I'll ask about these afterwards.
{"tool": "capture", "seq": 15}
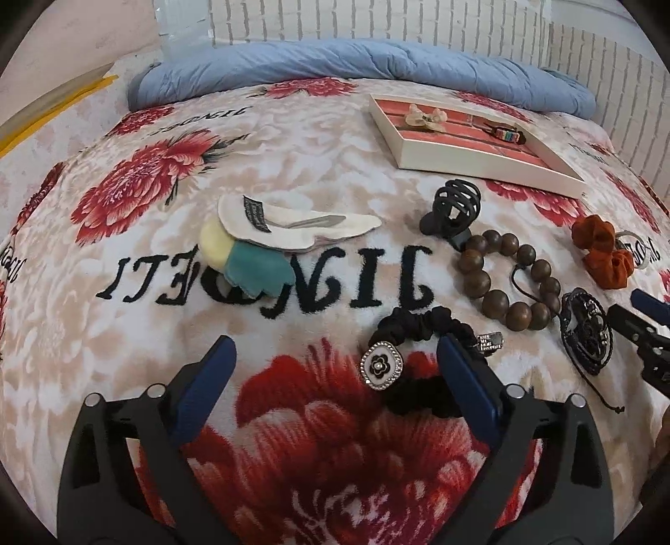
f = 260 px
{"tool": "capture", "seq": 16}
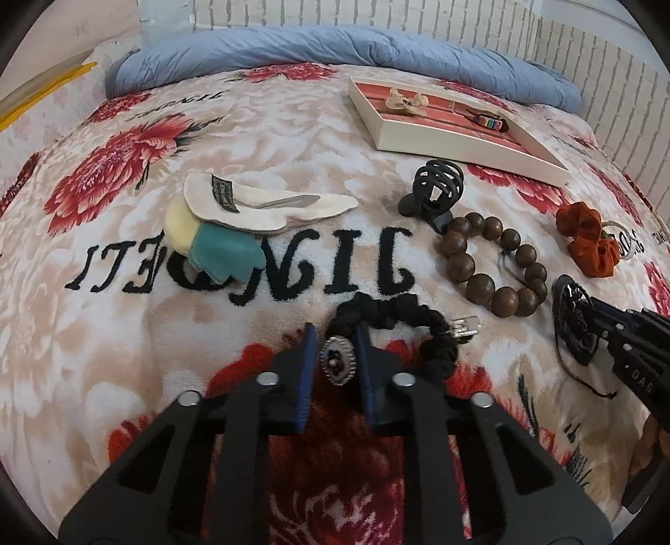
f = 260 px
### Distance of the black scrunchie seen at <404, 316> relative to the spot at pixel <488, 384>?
About 6.2 centimetres

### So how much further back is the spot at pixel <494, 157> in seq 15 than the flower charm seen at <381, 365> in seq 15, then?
About 12.0 centimetres

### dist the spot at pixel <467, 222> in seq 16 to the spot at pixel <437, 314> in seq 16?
About 8.8 centimetres

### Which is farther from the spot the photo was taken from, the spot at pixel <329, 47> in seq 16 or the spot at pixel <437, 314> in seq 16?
The spot at pixel <329, 47> in seq 16

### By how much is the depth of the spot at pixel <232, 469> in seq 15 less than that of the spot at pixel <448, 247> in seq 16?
8.0 centimetres

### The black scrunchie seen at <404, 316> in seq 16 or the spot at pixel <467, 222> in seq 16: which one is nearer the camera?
The black scrunchie seen at <404, 316> in seq 16

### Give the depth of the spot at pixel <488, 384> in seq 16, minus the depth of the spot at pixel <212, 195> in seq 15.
-11.7 centimetres

